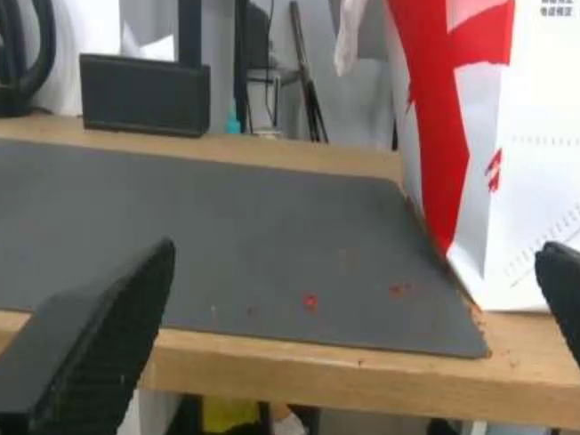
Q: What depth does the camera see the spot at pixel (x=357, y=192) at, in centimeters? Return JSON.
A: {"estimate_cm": 53.8}
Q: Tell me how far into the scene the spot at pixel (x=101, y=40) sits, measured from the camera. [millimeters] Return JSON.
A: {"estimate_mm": 869}
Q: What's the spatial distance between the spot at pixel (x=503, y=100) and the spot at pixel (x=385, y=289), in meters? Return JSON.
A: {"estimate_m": 0.122}
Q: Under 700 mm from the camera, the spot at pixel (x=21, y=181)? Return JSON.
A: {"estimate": true}
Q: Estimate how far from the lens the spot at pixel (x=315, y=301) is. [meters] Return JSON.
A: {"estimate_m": 0.279}
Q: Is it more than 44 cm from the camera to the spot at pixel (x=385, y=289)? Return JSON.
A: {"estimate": false}
